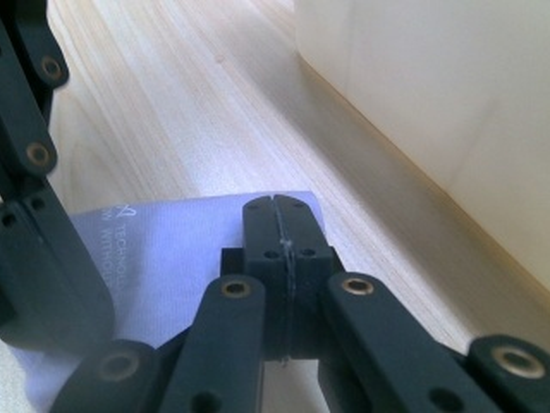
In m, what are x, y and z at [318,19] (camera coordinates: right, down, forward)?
(0.017, -0.075, 0.152)

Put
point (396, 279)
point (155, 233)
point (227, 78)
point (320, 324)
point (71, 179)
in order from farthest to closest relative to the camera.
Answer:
point (227, 78) > point (71, 179) > point (396, 279) > point (155, 233) > point (320, 324)

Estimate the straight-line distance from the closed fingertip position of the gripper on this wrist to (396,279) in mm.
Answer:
45

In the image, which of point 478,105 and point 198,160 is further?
point 198,160

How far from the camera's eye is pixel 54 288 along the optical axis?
78 millimetres

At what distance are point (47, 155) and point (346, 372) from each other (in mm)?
78

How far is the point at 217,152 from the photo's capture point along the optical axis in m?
0.155

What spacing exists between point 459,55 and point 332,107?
6.9 cm

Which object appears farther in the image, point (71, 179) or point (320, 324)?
point (71, 179)

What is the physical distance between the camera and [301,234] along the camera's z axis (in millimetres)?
75

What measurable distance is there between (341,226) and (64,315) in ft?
0.297

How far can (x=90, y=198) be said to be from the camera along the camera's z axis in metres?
0.144

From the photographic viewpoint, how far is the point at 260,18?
207 mm

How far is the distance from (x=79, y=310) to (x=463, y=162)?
11.5cm

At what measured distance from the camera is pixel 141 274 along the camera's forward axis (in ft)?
0.290

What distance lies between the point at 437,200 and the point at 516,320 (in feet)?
0.145

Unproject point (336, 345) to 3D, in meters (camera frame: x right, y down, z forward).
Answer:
(0.011, 0.025, 0.068)

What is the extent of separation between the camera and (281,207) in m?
0.086

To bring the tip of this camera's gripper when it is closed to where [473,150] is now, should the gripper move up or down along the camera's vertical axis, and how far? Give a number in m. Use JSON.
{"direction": "up", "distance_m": 0.023}

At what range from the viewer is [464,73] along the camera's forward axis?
102 millimetres

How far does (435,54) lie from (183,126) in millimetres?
103

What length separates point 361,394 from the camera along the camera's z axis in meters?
0.059

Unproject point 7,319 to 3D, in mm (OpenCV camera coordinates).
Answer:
(-60, 25, 78)

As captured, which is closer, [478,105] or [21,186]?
[21,186]

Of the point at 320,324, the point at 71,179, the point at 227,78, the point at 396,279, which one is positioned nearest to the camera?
the point at 320,324

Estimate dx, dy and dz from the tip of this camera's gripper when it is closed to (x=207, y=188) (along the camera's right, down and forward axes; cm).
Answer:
(-2.5, -1.3, 3.3)

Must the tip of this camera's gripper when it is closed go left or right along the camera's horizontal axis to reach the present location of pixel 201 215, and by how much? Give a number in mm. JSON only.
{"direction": "left", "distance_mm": 18}
